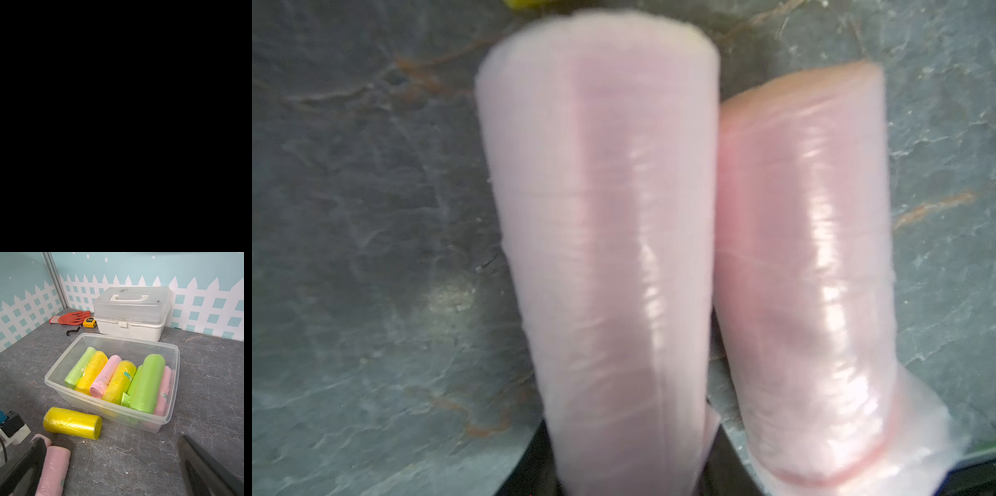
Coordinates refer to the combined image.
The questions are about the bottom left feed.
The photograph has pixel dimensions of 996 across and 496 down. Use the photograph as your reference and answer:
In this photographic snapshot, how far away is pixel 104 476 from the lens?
27.3cm

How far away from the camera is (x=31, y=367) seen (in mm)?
490

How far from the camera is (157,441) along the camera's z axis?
308mm

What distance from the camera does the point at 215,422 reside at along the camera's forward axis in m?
0.33

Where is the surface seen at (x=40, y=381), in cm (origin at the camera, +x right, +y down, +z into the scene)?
(-27.8, 2.4, 44.3)

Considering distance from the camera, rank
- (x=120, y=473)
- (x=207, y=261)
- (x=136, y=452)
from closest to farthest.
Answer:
(x=120, y=473) < (x=136, y=452) < (x=207, y=261)

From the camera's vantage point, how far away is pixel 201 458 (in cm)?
8.2

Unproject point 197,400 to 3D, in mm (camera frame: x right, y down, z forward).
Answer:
(188, 62, 362)

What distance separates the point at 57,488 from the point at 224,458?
31.7 cm

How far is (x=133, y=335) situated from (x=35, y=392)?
0.39 m

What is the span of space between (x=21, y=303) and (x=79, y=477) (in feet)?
2.50

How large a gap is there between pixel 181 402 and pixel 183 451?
11.27 inches

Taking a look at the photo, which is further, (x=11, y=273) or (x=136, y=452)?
(x=11, y=273)

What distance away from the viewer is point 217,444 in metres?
0.30

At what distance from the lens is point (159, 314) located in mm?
443

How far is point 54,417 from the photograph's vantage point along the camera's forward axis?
0.999ft

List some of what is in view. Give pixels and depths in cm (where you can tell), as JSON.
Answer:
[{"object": "yellow roll", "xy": [71, 423], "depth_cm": 29.6}, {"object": "clear storage box", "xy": [129, 340]}]

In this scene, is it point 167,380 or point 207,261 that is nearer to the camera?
point 167,380
